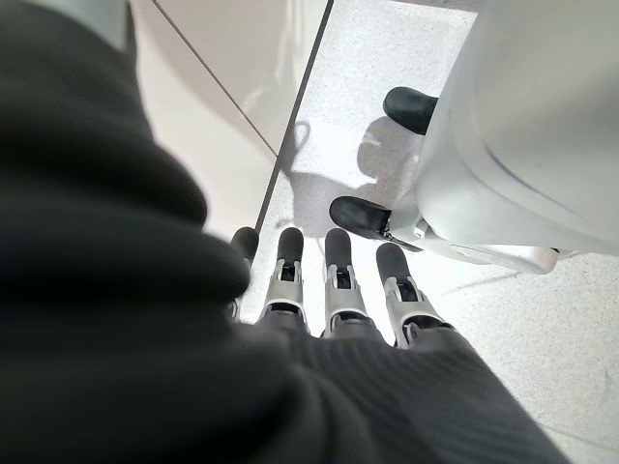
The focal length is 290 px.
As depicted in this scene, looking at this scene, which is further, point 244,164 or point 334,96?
point 334,96

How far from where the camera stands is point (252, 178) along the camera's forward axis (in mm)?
442

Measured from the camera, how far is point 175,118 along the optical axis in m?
0.258

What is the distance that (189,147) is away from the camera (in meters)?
0.285

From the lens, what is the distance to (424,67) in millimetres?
531

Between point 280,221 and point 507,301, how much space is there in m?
0.404

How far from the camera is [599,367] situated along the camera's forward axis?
44.7 centimetres

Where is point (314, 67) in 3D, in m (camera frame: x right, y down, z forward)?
(0.060, -0.330, 0.567)

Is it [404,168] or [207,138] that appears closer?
[207,138]

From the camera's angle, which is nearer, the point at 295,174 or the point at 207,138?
the point at 207,138

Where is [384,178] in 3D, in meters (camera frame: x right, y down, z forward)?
(0.183, -0.104, 0.528)

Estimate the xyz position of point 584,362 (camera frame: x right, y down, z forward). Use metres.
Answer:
(0.482, 0.206, 0.451)

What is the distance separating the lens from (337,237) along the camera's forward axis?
0.435 feet

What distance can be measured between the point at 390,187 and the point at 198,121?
1.199 ft

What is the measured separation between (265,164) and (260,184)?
0.106ft

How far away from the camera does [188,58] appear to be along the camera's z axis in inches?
9.98

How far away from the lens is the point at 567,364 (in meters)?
0.454

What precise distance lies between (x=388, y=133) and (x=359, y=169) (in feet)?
0.276

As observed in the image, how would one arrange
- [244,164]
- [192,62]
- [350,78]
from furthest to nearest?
[350,78]
[244,164]
[192,62]

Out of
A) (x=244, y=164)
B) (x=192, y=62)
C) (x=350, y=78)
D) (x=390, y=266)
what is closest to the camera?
(x=390, y=266)

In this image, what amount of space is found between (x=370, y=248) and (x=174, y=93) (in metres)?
0.404

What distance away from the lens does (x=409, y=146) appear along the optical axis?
0.524 m

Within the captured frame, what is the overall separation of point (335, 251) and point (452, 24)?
636mm
